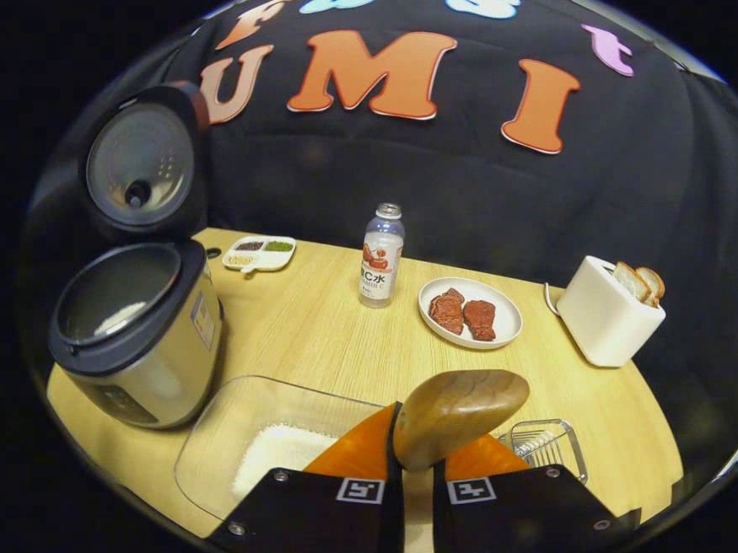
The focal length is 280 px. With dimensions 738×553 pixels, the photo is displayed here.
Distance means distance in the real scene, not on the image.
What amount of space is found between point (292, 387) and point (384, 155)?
0.562 metres

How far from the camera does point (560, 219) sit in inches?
21.58

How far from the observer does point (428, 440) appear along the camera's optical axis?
6.9 centimetres

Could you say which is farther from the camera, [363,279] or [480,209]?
[480,209]

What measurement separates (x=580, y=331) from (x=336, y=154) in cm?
68.5

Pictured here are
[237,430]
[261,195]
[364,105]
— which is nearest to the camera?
[237,430]

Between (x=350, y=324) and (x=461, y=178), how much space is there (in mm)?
439

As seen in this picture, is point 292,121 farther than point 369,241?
Yes

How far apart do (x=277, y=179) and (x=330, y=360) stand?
54.1cm

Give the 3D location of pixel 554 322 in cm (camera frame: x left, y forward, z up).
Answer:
(-38.6, 46.5, -10.9)

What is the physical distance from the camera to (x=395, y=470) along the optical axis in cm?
7.0

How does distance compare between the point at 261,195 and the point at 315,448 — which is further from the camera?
the point at 261,195

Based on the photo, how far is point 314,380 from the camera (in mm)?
322

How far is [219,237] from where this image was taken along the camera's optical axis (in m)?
0.700

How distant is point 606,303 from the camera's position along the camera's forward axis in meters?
0.334

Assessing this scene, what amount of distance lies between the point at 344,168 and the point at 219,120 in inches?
16.24

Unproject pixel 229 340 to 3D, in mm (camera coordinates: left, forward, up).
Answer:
(218, 367, -106)

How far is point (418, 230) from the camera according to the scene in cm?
65.4

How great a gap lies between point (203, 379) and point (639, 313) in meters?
0.611

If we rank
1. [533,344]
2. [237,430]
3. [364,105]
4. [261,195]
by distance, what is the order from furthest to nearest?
[261,195] → [364,105] → [533,344] → [237,430]

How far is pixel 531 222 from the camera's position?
0.575 m

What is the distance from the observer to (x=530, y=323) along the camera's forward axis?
0.462m

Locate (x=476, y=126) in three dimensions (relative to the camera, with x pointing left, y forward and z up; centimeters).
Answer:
(-22.1, 48.3, 38.8)
